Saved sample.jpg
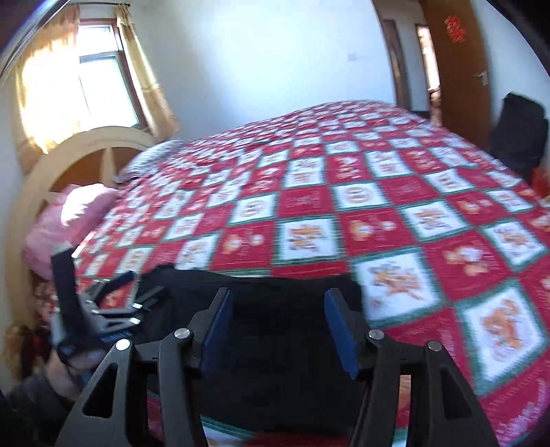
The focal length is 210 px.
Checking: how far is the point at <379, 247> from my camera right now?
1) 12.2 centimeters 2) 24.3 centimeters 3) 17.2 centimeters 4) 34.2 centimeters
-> 2)
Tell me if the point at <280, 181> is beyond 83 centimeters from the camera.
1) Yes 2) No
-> 2)
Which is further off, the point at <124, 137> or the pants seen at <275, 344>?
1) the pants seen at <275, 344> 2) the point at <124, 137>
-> 2)
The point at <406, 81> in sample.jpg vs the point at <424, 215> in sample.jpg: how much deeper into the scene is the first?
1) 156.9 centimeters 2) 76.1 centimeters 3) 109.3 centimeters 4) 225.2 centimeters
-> 4)
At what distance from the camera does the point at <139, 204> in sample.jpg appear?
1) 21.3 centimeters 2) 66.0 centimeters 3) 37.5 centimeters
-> 2)
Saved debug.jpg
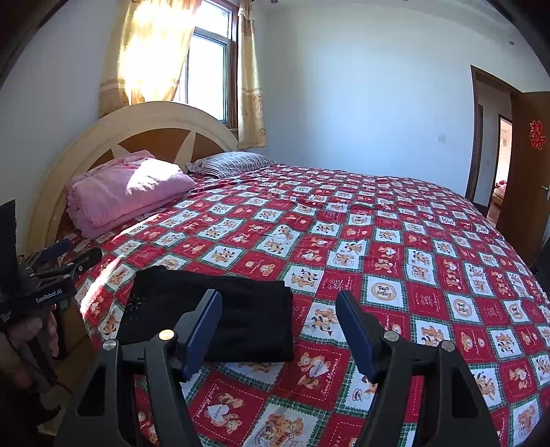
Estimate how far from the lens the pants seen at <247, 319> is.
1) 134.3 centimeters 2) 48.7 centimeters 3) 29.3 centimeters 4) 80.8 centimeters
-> 3)
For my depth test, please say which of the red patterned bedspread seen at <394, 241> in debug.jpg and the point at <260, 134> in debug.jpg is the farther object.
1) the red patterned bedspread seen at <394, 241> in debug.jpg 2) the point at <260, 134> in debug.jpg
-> 2)
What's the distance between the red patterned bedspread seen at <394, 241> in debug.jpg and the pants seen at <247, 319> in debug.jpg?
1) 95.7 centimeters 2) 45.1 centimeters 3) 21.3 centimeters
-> 2)
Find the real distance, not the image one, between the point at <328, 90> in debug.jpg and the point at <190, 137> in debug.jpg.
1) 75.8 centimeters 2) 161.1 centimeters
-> 2)
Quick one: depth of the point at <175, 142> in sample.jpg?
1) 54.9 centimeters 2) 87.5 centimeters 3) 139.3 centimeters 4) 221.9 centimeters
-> 3)
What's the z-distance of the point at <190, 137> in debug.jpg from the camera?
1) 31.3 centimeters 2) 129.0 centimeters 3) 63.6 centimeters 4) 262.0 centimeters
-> 2)
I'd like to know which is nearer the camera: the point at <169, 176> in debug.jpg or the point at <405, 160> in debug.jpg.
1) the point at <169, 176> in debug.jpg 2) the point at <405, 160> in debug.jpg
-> 1)
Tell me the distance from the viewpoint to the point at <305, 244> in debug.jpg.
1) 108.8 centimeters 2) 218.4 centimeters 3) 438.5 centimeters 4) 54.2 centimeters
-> 4)
